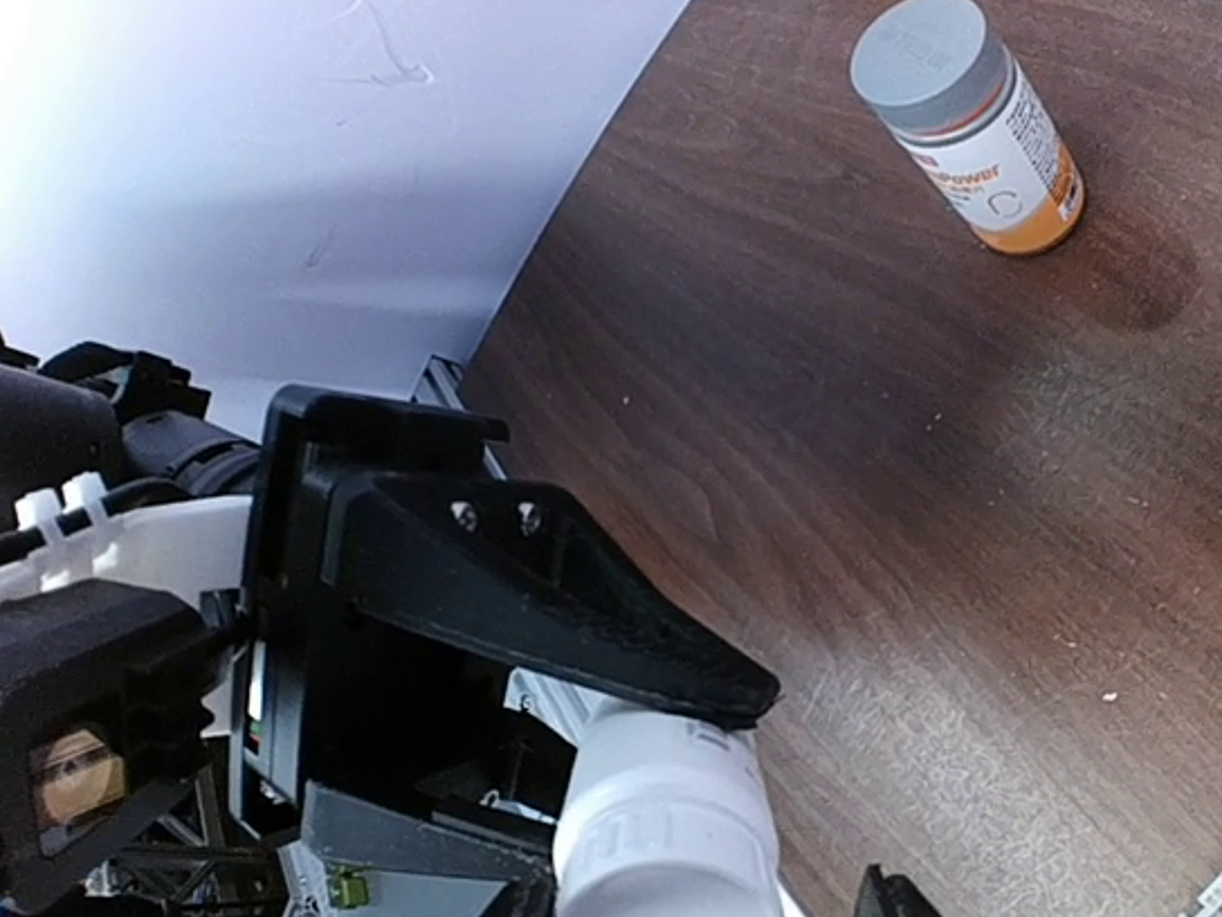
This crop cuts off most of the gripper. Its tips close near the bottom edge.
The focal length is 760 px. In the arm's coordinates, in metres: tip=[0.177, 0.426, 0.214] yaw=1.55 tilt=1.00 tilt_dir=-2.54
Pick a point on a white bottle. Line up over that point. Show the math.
White bottle: at (666, 843)
Spot straight below the gripper: (706, 915)
Error right in the image: about 0.004 m
Error up in the image: about 0.011 m
Image right, in the arm's axes = (cos(yaw), sin(yaw)) = (cos(1.55), sin(1.55)) = (0.021, 1.000)
Image up, in the arm's axes = (-sin(yaw), cos(yaw)) = (-1.000, 0.021)
Move = error right * image right + error up * image up = 0.004 * (0.021, 1.000) + 0.011 * (-1.000, 0.021) = (-0.011, 0.004) m
Goal = tip + move = (0.177, 0.426) + (-0.011, 0.004) = (0.166, 0.430) m
Length of the move = sqrt((-0.011)^2 + 0.004^2) = 0.012 m
Lined up to begin with (within 0.02 m)? 0.012 < 0.02, so yes
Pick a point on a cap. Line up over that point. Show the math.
Cap: at (931, 61)
Spot straight below the gripper: (706, 915)
Error right in the image: about 0.026 m
Error up in the image: about 0.222 m
Image right, in the arm's axes = (cos(yaw), sin(yaw)) = (cos(1.55), sin(1.55)) = (0.021, 1.000)
Image up, in the arm's axes = (-sin(yaw), cos(yaw)) = (-1.000, 0.021)
Move = error right * image right + error up * image up = 0.026 * (0.021, 1.000) + 0.222 * (-1.000, 0.021) = (-0.221, 0.031) m
Goal = tip + move = (0.177, 0.426) + (-0.221, 0.031) = (-0.044, 0.457) m
Length of the move = sqrt((-0.221)^2 + 0.031^2) = 0.223 m
Lined up to begin with (within 0.02 m)? 0.223 >= 0.02, so no
